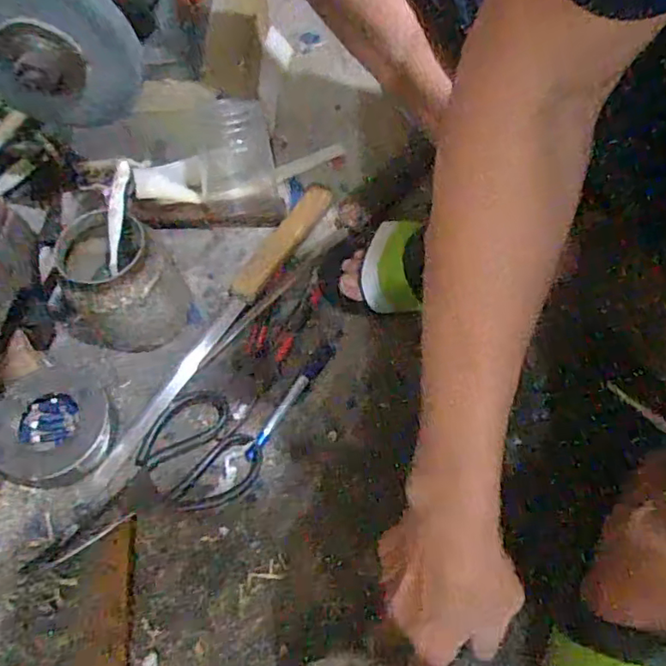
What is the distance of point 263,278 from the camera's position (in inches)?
24.28

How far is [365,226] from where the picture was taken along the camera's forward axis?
25.10 inches

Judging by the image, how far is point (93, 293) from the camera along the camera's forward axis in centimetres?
50.9

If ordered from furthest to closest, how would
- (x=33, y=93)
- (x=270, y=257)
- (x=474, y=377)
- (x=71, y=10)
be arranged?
1. (x=270, y=257)
2. (x=33, y=93)
3. (x=71, y=10)
4. (x=474, y=377)

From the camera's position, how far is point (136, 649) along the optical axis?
0.466m

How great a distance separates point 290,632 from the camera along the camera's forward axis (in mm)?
464

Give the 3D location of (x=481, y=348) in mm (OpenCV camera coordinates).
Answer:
(77, 8, 299)

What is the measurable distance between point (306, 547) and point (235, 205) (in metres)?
0.369

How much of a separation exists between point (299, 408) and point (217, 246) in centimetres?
22.0

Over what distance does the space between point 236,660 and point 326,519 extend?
12.9 centimetres

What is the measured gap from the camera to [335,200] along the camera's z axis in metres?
0.659

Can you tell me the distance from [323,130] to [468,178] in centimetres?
48.9

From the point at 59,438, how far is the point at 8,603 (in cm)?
14.3

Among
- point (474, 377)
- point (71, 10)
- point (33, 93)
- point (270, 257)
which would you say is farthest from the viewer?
point (270, 257)

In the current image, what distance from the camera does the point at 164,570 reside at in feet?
1.616

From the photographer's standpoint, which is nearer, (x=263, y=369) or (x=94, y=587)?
(x=94, y=587)

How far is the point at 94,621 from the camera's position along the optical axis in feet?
1.565

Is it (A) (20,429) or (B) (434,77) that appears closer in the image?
(B) (434,77)

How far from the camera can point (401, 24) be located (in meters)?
0.442

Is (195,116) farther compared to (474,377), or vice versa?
(195,116)

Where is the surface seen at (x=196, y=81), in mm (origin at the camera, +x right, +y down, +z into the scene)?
(-158, -292, 672)

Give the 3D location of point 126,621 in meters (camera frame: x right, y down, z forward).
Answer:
(-0.169, 0.237, 0.475)

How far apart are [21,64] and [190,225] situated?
0.223 meters
